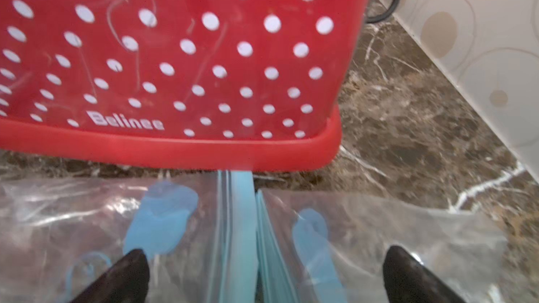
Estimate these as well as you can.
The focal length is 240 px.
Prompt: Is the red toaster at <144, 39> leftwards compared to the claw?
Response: Yes.

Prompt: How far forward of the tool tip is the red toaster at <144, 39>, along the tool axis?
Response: 0.04 m or so.

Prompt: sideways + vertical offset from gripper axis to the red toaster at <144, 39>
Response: Go 0.05 m to the left and 0.07 m up.

